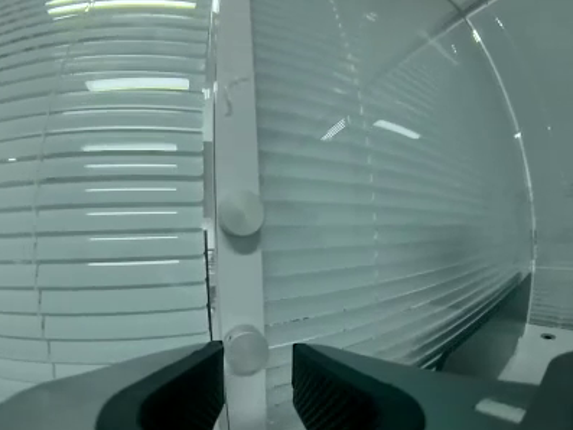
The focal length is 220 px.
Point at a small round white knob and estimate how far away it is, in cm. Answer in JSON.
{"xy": [238, 208], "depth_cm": 15.0}
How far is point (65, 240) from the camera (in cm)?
12.7
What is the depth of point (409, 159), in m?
0.259
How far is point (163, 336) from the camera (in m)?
0.148
